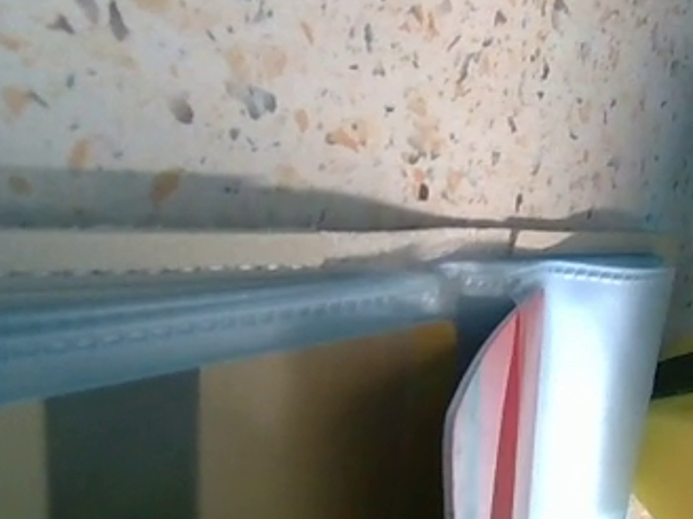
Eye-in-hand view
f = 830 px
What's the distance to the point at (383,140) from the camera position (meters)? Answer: About 0.096 meters
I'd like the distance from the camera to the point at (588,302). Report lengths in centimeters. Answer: About 12.6 centimeters
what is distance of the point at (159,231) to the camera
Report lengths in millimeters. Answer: About 77 millimeters
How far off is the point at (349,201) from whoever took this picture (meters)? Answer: About 0.093 meters
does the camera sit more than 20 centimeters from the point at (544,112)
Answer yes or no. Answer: No
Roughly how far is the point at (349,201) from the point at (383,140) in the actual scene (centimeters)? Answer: About 0.8 centimeters
